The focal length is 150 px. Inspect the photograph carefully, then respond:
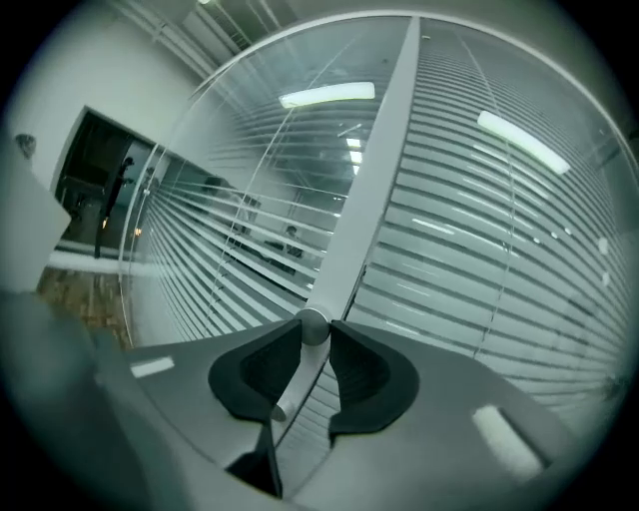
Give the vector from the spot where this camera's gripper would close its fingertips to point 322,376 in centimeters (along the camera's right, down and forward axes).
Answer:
(1.0, 8.3, 3.1)

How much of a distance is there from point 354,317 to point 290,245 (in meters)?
0.109

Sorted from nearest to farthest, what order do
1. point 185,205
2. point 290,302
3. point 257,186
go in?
1. point 290,302
2. point 257,186
3. point 185,205

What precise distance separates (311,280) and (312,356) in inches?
3.03

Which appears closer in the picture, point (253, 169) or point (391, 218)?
point (391, 218)

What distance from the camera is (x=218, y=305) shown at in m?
0.210

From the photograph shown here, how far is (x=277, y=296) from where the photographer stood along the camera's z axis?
0.177 m

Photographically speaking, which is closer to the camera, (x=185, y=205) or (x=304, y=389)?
(x=304, y=389)

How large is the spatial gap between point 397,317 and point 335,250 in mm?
86

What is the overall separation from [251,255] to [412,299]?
0.201m

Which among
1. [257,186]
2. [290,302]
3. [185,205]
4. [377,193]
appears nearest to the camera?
[377,193]

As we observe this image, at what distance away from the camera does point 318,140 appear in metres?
0.185

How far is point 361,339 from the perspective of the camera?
0.232 feet

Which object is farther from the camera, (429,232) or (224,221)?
(224,221)

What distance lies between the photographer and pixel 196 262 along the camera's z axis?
0.248 m

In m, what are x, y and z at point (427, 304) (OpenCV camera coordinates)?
(0.098, 0.048, 0.117)

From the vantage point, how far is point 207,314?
219mm

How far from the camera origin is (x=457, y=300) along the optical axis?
0.349 ft

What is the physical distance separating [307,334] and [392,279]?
0.090 metres

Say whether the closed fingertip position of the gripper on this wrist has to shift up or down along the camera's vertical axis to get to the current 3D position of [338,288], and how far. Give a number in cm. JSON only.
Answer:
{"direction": "up", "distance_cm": 2.3}

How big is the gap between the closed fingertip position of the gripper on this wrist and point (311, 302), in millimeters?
21

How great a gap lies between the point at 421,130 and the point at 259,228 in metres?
0.245

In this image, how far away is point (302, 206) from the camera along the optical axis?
0.591ft

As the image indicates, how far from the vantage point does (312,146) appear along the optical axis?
0.613 feet

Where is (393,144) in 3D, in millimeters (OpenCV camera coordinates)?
(71, -105, 119)

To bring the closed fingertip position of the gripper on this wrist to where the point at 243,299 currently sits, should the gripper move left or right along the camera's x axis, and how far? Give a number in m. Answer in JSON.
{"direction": "left", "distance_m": 0.102}

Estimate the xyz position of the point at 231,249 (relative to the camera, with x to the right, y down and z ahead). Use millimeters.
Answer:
(-139, -5, 215)
